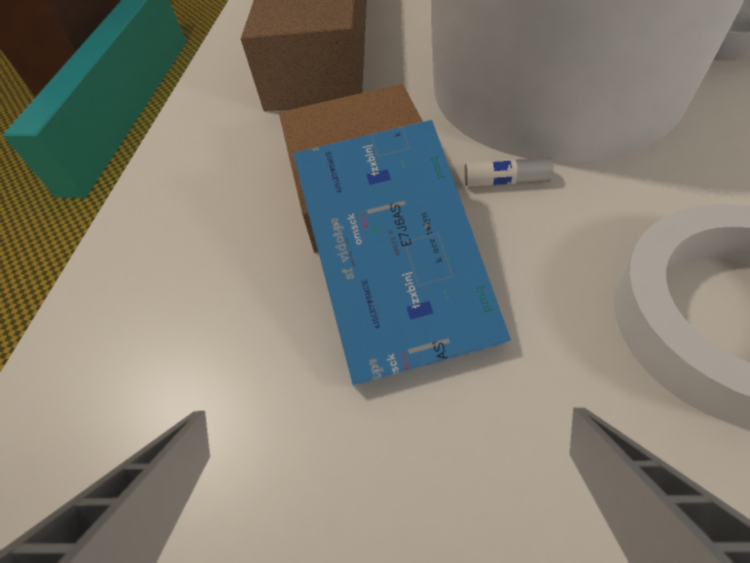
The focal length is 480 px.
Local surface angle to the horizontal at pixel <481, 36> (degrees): 89°
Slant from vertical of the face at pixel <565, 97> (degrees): 2°
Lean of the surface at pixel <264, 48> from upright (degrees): 0°
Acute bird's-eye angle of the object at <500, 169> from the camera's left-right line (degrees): 0°
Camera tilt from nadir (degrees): 37°
